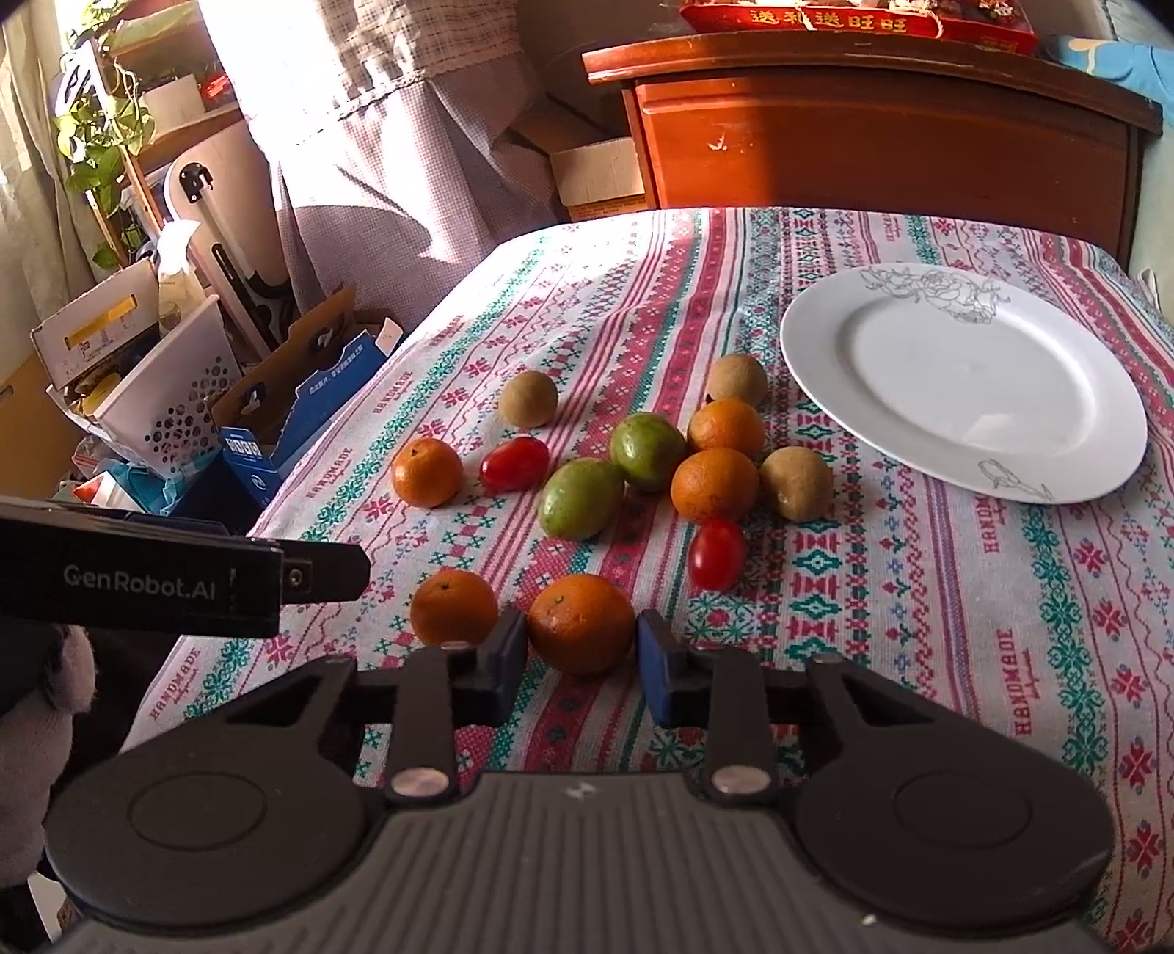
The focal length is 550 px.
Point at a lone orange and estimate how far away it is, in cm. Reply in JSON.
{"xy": [426, 472], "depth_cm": 23.1}
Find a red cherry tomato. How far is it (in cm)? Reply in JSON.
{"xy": [514, 463], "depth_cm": 23.3}
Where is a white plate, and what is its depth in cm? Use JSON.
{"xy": [954, 382], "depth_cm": 21.5}
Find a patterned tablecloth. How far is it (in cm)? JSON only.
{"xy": [918, 588], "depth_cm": 15.7}
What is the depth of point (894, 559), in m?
0.17
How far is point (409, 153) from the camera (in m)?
0.50
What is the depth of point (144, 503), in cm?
56.4
